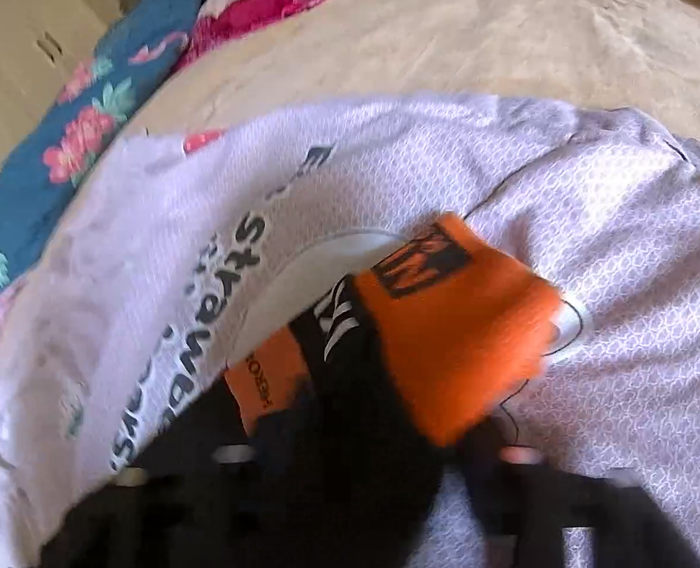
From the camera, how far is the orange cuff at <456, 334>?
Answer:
Approx. 10.0 centimeters.
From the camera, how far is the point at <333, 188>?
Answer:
Approx. 16.9 centimeters.
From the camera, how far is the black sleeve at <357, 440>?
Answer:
Approx. 10.4 centimeters.
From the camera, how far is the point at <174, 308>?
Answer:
Approx. 19.1 centimeters.
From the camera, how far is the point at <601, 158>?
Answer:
Approx. 10.4 centimeters.
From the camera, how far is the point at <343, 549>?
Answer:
Approx. 9.3 centimeters.
